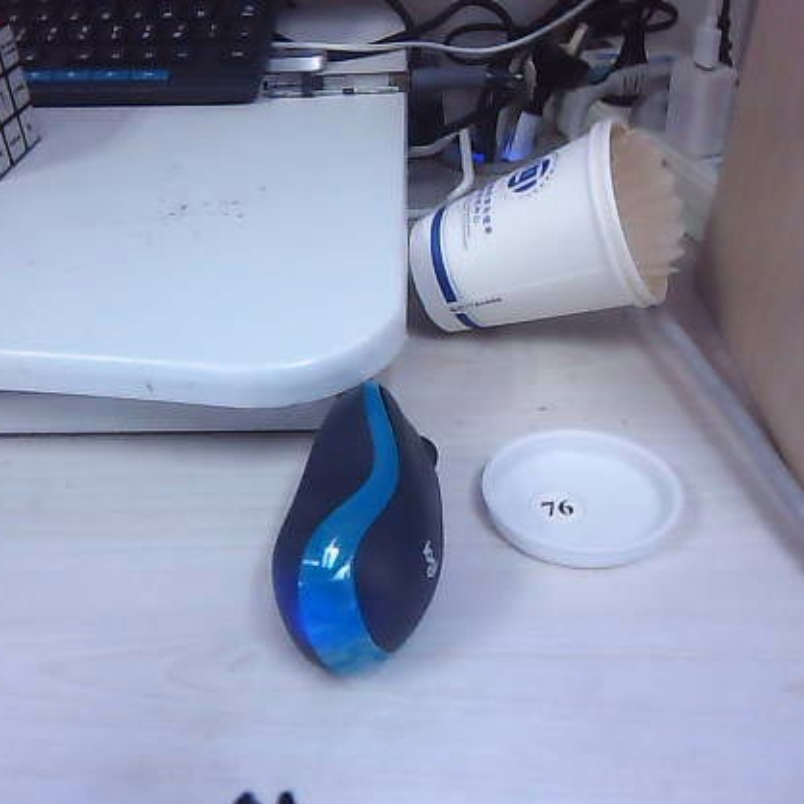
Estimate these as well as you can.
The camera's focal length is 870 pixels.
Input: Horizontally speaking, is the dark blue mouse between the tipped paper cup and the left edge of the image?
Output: yes
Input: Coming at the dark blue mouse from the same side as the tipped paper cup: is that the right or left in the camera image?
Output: right
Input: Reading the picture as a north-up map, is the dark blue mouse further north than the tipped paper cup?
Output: no
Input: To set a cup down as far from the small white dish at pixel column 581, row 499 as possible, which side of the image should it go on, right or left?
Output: left
